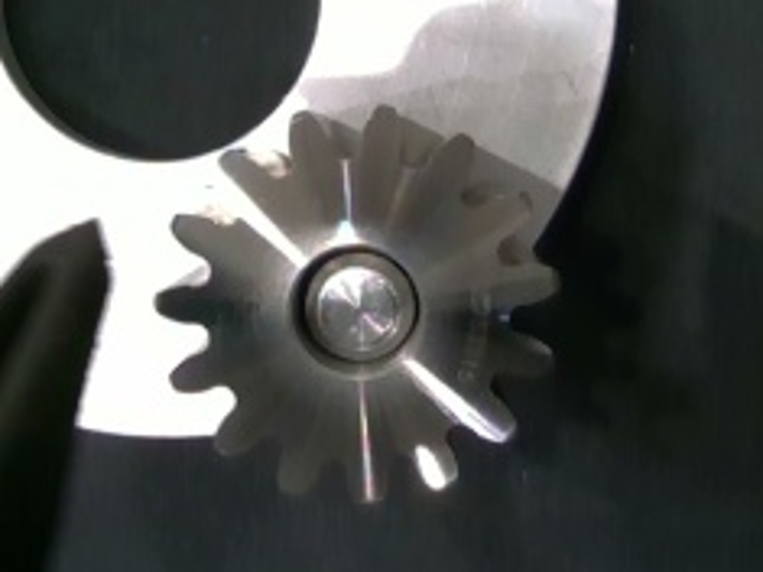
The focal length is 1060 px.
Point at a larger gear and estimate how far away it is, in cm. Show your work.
Position in the image: (352, 310)
Opposite edges: (337, 463), (381, 108)
Size in pixels = √((381 − 337)² + (463 − 108)²) = 358 px
Actual size ≈ 4.2 cm
Distance from the camera = focal length × actual size / size in pixels = 1060 × 4.2 / 358 = 12.4 cm
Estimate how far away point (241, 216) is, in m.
0.122
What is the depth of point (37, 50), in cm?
16.5
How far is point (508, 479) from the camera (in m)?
0.175
